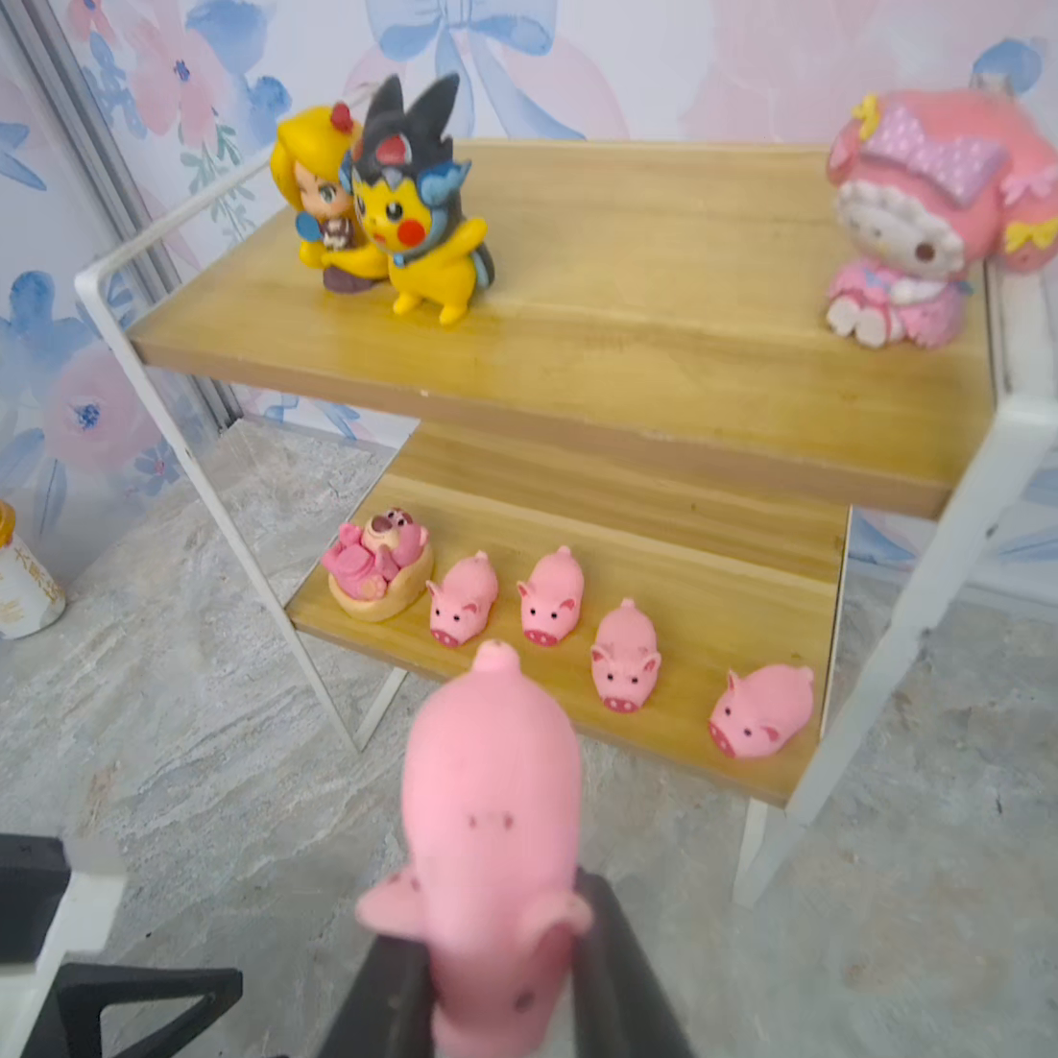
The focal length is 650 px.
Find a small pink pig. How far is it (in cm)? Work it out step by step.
Location: (767, 703)
Endpoints: (713, 711), (812, 711)
Span in pixels = 812 - 713 = 99 px
True span ~ 4.2 cm
Distance from the camera = focal length * true span / span in pixels = 650 * 4.2 / 99 = 27.6 cm
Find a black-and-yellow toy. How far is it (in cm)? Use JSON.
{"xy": [402, 175], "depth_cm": 19.2}
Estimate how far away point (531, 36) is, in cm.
41.9
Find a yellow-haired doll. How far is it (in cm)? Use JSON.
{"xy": [319, 135], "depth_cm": 21.3}
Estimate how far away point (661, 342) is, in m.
0.199
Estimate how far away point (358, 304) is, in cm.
24.2
